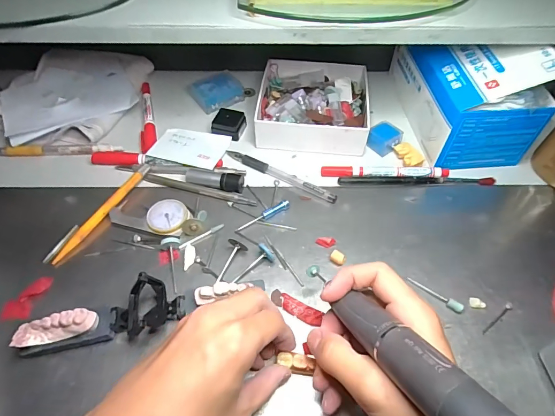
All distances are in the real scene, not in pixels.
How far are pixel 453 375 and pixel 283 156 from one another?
0.296 m

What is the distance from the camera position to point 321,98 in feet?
1.410

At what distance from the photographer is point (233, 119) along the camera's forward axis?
0.436 m

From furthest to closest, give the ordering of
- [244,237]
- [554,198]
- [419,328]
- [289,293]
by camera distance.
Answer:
[554,198] > [244,237] > [289,293] > [419,328]

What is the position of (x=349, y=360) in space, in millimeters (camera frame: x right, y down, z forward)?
(41, 86, 208)

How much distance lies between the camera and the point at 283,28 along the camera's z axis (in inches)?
12.96

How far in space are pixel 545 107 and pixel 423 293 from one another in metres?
0.221

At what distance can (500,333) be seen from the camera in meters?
0.292

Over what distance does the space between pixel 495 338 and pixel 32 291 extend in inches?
14.99

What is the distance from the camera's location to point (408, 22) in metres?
0.326

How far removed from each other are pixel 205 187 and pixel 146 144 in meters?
0.098

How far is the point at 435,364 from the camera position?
172mm

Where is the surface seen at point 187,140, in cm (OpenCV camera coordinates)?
(-10.4, -7.7, 42.7)

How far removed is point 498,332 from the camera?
293 mm

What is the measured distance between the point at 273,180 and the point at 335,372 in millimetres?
226

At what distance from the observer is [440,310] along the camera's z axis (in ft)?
0.990

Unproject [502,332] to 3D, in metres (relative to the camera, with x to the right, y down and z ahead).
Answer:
(0.180, 0.100, 0.293)

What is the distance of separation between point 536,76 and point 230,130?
30.8 cm

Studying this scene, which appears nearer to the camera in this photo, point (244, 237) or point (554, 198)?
point (244, 237)

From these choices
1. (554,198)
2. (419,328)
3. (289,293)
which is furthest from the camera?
(554,198)

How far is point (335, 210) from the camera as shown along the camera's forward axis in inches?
14.52

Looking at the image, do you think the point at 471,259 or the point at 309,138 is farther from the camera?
the point at 309,138

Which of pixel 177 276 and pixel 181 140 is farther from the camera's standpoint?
pixel 181 140
